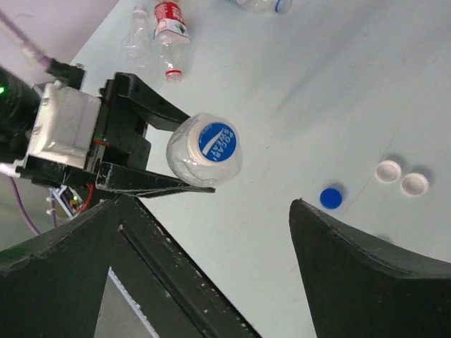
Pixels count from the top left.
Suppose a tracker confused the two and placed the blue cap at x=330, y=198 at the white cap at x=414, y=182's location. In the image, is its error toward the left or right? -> Right.
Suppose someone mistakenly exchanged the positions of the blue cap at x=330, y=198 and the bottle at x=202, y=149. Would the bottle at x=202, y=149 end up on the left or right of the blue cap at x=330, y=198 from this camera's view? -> Right.
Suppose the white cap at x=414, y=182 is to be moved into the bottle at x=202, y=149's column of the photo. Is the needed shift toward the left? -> Yes.
